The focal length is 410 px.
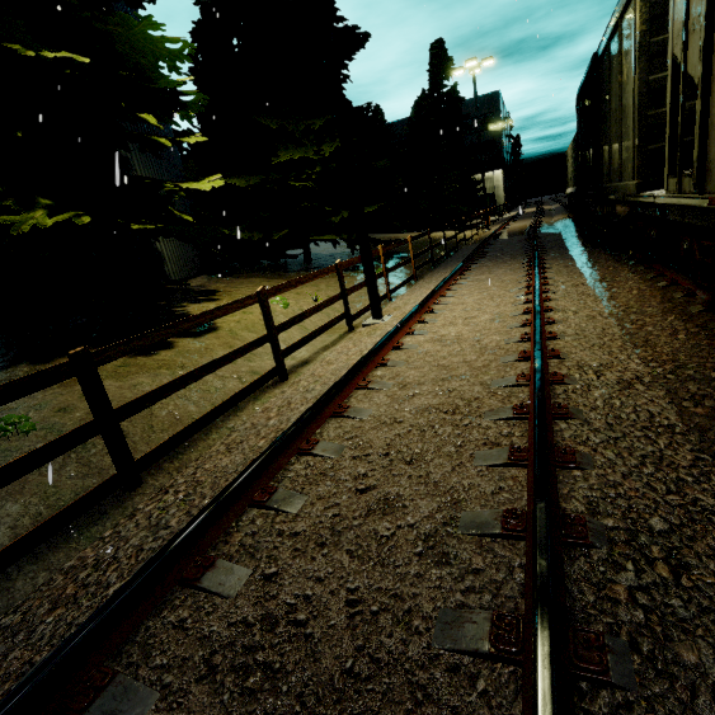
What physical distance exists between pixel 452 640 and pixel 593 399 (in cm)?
260

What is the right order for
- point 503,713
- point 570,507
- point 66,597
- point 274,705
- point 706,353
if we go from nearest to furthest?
point 503,713
point 274,705
point 570,507
point 66,597
point 706,353

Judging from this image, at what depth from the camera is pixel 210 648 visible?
6.72 feet

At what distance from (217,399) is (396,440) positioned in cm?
287

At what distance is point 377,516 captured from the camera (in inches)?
107

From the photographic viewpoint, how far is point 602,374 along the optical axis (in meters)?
4.06

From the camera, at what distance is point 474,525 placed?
2.43 m

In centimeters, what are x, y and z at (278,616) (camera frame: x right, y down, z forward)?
(-41, 135, 214)

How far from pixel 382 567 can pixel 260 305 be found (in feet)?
13.7

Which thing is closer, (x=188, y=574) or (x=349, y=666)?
(x=349, y=666)

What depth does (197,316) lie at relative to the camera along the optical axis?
4.72 m

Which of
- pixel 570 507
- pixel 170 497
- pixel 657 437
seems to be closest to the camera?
pixel 570 507

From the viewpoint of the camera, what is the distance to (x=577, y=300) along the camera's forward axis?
22.5 feet

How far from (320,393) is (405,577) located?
2934 mm

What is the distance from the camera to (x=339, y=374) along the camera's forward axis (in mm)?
5479

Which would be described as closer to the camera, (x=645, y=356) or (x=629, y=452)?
(x=629, y=452)

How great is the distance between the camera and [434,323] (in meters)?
7.06

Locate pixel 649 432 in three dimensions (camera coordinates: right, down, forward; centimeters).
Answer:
(223, 57, 306)

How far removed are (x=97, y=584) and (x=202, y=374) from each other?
243 cm

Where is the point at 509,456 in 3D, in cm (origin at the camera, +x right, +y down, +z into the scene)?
(110, 71, 291)

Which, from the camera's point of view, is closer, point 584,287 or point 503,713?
point 503,713

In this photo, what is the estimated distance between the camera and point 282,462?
3.47m

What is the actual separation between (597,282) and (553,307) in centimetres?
231
